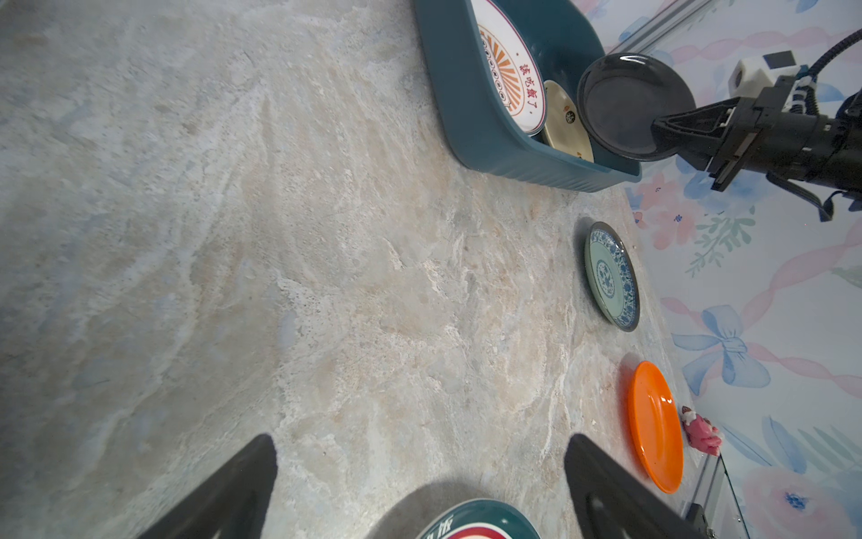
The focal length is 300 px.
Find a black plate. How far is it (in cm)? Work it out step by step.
Position in the image: (630, 88)
Endpoints: (612, 152), (652, 58)
Apparent size = sqrt((652 - 612)^2 + (152 - 58)^2) = 102 px
Physical size: about 12.7 cm
Distance = focal length * physical size / apparent size = 300 * 12.7 / 102 = 37.4 cm
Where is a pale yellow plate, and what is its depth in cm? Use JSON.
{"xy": [564, 131], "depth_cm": 46.0}
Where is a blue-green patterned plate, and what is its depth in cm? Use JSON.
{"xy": [477, 519], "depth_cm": 19.8}
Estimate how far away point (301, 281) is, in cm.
17.9
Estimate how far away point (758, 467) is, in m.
0.54
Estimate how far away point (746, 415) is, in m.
0.55
